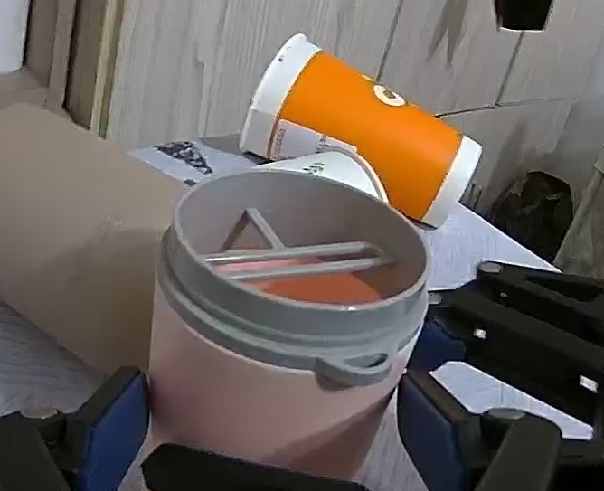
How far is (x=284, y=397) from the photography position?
0.419 ft

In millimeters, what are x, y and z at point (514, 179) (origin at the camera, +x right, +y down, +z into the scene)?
(449, -137, 1376)

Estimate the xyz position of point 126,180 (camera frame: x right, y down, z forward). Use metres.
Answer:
(-0.061, -0.022, 0.228)

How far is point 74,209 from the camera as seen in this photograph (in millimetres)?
213

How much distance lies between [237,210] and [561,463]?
3.63 inches

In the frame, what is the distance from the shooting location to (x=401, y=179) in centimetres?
39.6

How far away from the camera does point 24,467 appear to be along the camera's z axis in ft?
0.268

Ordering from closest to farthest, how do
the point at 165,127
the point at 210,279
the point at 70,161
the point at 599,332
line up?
1. the point at 210,279
2. the point at 599,332
3. the point at 70,161
4. the point at 165,127

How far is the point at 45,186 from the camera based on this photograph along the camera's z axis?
8.60 inches

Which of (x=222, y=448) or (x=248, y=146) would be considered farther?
(x=248, y=146)

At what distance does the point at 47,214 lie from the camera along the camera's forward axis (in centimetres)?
21.3

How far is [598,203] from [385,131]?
0.823m

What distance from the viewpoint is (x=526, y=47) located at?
3.590ft

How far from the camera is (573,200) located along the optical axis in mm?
1394

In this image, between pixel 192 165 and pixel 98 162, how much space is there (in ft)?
0.567

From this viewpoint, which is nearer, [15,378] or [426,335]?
[426,335]

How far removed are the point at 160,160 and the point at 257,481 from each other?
11.60 inches

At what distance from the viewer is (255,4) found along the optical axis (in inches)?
26.04

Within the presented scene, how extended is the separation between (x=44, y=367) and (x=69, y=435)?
0.150m

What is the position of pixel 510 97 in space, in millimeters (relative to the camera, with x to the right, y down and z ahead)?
(376, -263, 1154)

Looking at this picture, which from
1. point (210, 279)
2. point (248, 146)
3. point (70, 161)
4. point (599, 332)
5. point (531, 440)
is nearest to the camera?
point (531, 440)

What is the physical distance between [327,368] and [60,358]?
0.156m
